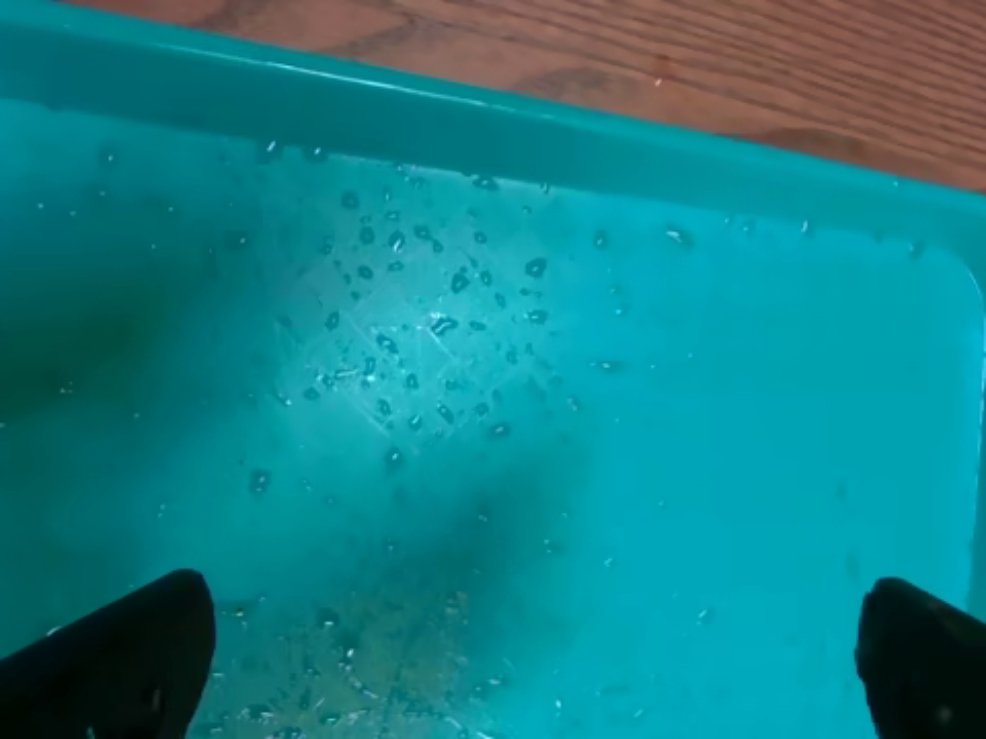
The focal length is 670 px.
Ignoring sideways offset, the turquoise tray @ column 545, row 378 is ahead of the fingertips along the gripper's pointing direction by 90 millimetres.
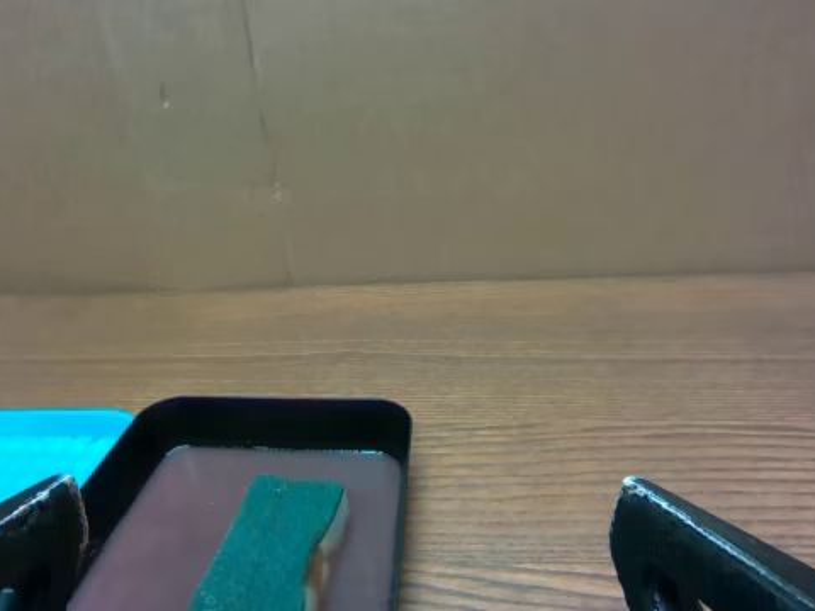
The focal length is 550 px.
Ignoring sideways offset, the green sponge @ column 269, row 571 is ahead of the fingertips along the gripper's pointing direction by 115 millimetres.
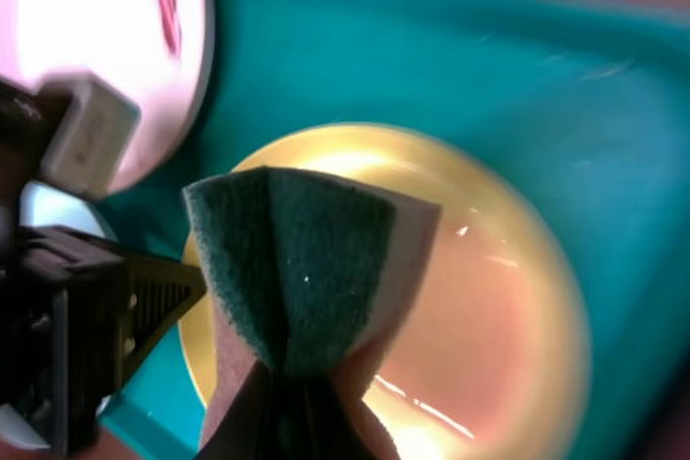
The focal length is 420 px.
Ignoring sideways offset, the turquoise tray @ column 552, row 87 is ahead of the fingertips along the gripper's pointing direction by 103 millimetres.
